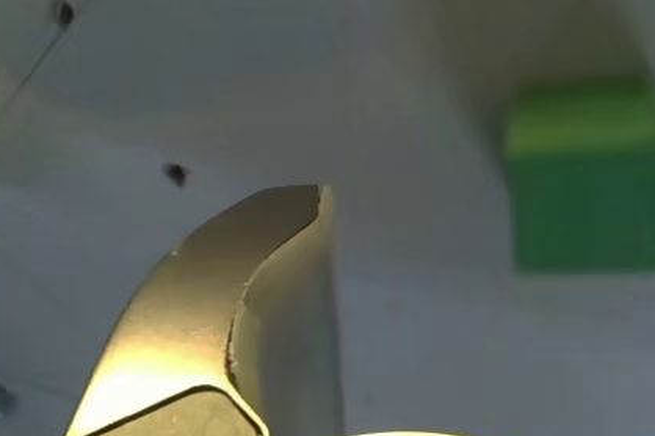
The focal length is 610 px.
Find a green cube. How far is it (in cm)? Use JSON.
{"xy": [591, 176], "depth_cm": 15.4}
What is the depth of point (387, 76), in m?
0.194
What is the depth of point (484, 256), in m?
0.226
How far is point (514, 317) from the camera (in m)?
0.240
